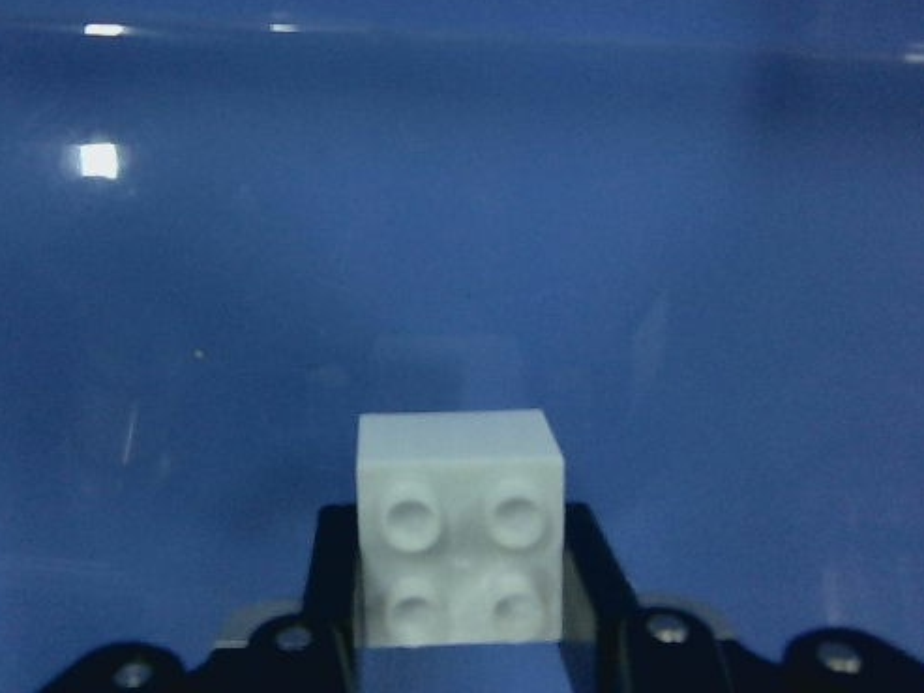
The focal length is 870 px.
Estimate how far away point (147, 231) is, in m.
0.157
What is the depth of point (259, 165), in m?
0.154
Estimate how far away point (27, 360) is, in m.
0.163
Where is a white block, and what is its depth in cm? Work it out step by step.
Position in the image: (458, 487)
Edge pixels: (458, 412), (464, 642)
Size in pixels = √((464 − 458)² + (642 − 412)²) = 230 px
Physical size ≈ 3.7 cm
Distance from the camera = focal length × physical size ÷ size in pixels = 870 × 3.7 ÷ 230 = 14.0 cm
